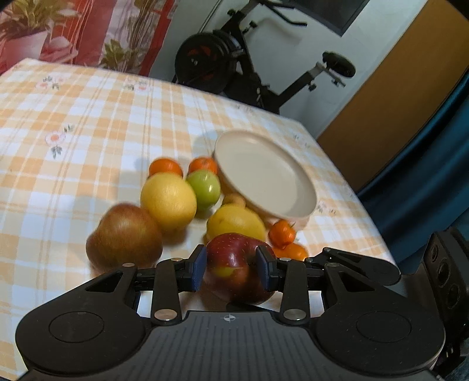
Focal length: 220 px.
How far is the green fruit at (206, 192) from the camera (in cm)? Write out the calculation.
True span ≈ 4.2 cm
Edge pixels: (198, 170), (212, 205)
Apparent span = √((212 − 198)² + (205 − 170)²) = 38 px
Depth = focal length × true span / apparent span = 220 × 4.2 / 38 = 24.3 cm
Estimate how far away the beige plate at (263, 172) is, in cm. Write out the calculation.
True span ≈ 18.8 cm
Edge pixels: (217, 140), (313, 210)
Apparent span = √((313 − 217)² + (210 − 140)²) = 119 px
Depth = focal length × true span / apparent span = 220 × 18.8 / 119 = 34.8 cm
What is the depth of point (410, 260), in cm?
48.4
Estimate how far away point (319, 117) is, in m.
1.328
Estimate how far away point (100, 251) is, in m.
0.129
